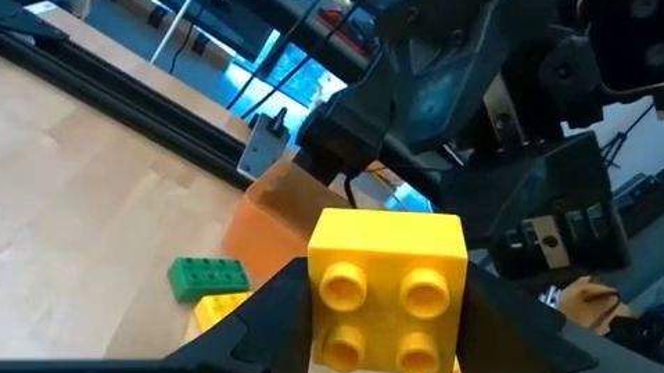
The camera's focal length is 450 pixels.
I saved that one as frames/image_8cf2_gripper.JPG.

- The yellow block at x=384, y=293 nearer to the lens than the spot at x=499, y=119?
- yes
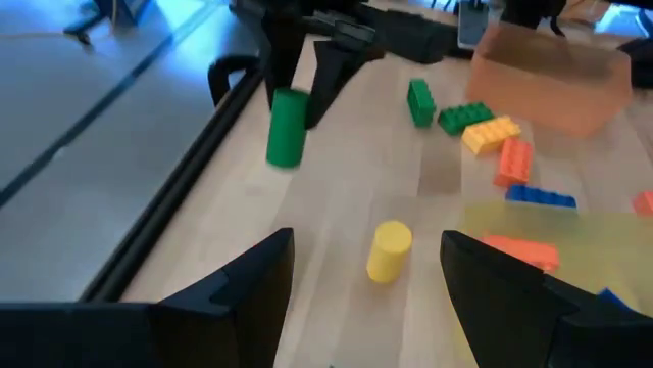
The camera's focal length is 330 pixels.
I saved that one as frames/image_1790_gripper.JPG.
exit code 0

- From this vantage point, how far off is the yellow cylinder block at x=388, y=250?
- 10 inches
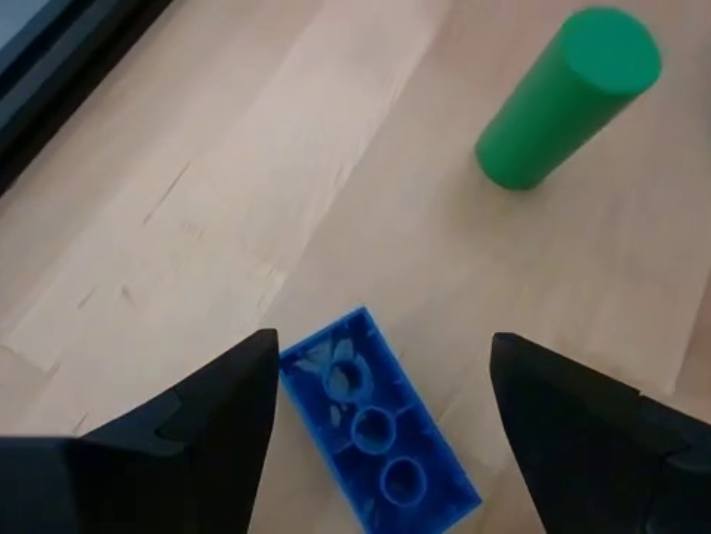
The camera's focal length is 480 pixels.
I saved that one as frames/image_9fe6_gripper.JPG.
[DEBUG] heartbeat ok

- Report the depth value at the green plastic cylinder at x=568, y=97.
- 6 inches
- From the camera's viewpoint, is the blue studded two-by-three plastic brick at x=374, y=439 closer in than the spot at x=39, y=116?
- yes
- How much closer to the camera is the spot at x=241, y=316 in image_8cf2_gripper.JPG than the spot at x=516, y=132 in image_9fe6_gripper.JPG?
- 4 inches
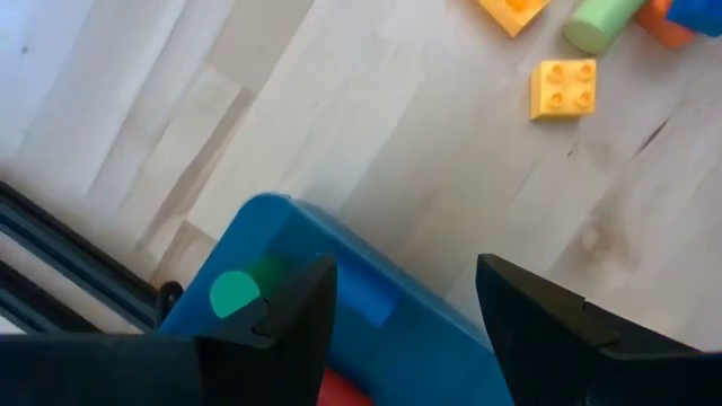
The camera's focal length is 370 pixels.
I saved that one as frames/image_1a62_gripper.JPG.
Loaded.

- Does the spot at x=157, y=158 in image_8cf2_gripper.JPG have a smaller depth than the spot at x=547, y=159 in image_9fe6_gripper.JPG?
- no
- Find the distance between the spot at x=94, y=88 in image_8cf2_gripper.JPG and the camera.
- 19 inches
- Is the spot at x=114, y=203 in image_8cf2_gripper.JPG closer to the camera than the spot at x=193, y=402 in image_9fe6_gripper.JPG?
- no
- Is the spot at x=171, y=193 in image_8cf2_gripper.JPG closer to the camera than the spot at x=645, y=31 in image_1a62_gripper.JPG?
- no
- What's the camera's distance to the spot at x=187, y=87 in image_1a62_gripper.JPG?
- 10 inches
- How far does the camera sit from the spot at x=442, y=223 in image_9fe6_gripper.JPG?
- 7 inches
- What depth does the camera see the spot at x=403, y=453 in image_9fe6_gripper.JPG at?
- 5 inches
